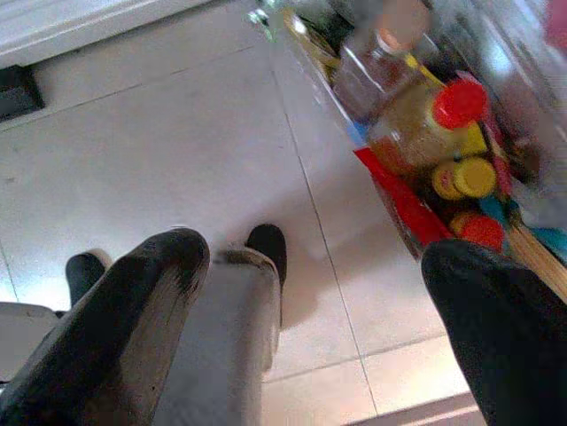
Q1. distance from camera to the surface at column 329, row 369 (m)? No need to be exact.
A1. Around 0.65 m.

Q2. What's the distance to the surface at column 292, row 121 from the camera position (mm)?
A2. 619 mm, roughly.

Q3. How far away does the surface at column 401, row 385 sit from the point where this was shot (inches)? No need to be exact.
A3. It's about 25 in away.

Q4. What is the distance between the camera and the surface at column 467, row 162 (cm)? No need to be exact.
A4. I'd say 27 cm.

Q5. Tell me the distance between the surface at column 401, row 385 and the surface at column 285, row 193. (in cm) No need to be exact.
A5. About 40 cm apart.

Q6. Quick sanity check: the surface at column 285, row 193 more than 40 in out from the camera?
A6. nope

